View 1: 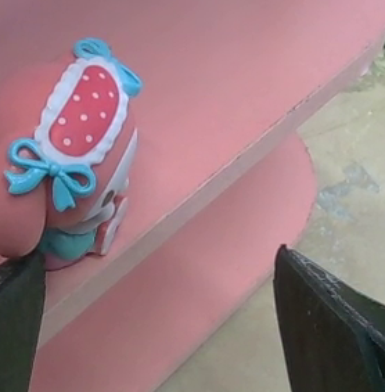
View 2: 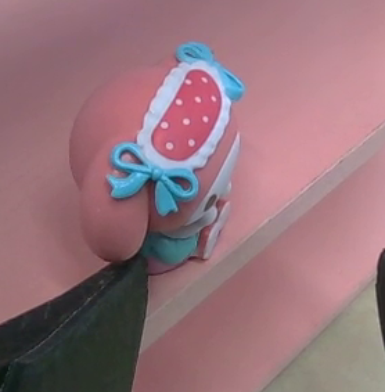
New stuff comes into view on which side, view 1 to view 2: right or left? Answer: left
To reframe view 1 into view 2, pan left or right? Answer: left
